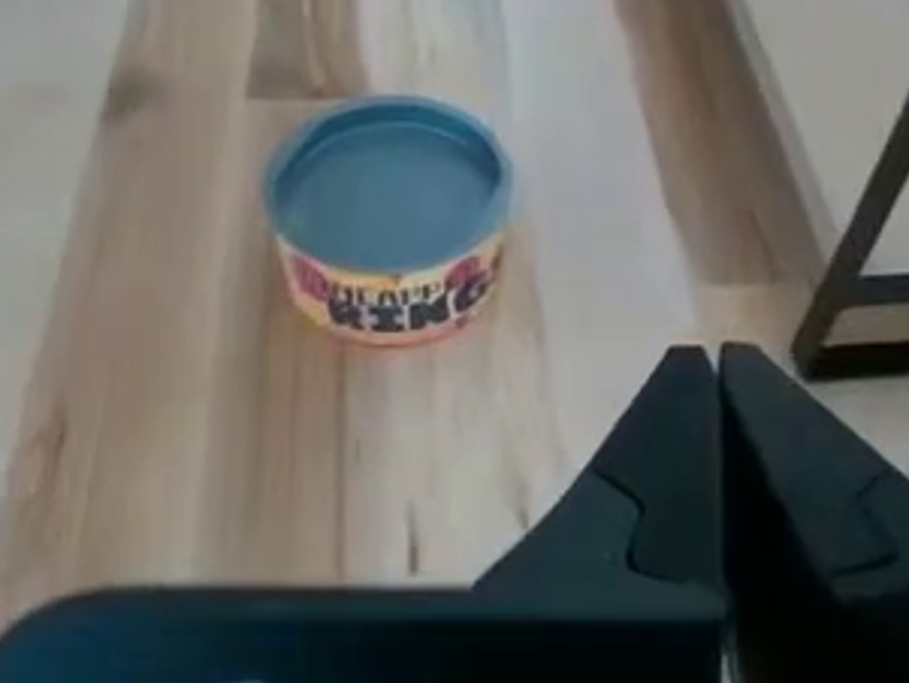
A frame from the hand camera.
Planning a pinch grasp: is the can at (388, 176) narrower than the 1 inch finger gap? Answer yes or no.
No
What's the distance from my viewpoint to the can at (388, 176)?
It's 10.2 inches away.
